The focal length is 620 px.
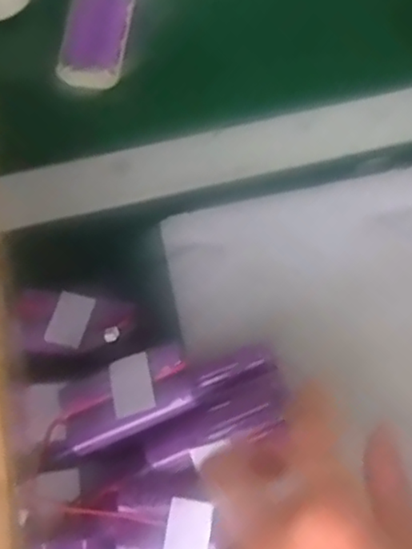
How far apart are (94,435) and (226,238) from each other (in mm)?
136

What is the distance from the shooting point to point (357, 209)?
372 millimetres

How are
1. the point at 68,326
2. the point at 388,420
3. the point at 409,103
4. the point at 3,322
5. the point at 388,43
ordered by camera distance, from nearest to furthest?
1. the point at 3,322
2. the point at 388,420
3. the point at 68,326
4. the point at 409,103
5. the point at 388,43

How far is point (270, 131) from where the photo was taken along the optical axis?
0.41 meters

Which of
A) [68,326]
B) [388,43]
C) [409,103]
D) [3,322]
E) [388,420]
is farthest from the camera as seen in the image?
[388,43]

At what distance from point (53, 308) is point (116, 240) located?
55 millimetres

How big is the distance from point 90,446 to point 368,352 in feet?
0.51

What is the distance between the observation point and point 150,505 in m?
0.29

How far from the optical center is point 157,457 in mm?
302

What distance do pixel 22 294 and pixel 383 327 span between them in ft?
0.67

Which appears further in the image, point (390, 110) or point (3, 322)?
point (390, 110)

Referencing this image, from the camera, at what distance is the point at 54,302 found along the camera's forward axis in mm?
359

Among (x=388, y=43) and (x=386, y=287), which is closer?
(x=386, y=287)

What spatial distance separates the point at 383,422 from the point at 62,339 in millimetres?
178

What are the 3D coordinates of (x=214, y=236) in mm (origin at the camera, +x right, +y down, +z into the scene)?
(5, -22, 371)

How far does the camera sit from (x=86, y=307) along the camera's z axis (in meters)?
0.36

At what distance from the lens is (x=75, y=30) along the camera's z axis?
17.89 inches

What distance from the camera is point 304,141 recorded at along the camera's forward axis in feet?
1.35

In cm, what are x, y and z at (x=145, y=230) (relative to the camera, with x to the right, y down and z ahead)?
(-3.6, -2.6, 38.1)

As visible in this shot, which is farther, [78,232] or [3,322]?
[78,232]

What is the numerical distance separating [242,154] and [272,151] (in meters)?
0.02

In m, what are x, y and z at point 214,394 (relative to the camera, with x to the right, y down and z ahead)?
(0.004, 0.060, 0.310)

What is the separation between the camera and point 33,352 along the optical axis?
0.34 meters
